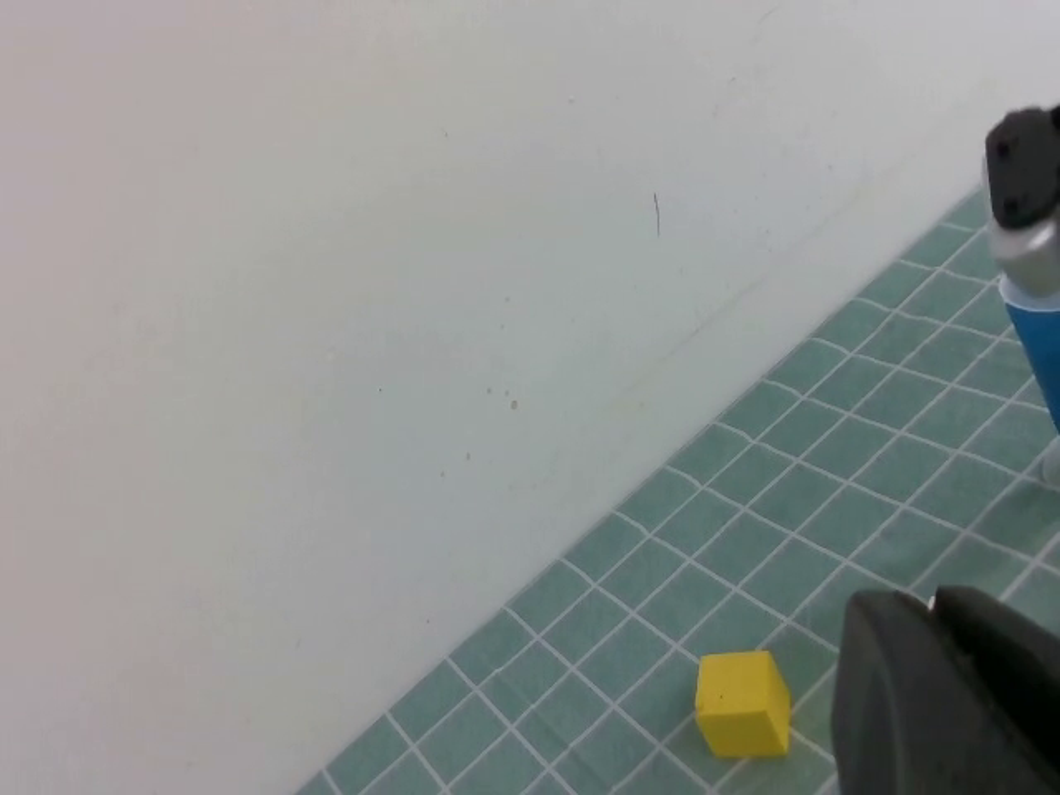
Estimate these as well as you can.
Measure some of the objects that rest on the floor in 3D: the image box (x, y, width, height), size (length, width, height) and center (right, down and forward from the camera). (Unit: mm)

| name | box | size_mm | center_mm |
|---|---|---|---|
| yellow cube | [696, 651, 94, 106] | [38, 35, 38] | [108, 154, 495] |

